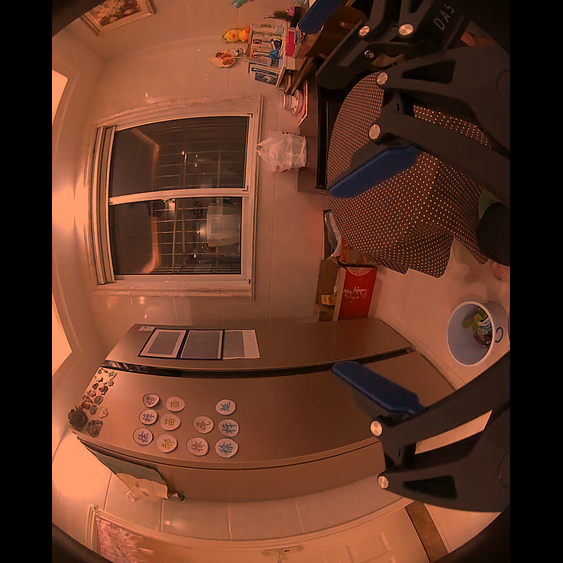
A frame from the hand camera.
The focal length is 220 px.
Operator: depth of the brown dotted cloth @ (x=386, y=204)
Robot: 45.2 cm
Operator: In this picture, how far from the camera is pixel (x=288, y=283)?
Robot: 172.7 cm
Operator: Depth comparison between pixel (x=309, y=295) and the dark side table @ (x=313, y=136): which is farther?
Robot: pixel (x=309, y=295)
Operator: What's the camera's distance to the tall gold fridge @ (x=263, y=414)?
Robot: 70.0 cm
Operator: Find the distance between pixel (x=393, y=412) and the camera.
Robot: 6.1 cm
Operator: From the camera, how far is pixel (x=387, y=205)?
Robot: 45.1 cm
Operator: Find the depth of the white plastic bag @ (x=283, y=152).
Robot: 120.6 cm
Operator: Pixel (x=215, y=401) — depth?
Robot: 74.2 cm
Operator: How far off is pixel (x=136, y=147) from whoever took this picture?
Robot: 130.0 cm
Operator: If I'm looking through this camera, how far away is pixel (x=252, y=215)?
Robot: 151.7 cm
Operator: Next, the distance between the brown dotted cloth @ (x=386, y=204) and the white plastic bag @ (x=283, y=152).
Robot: 99.7 cm
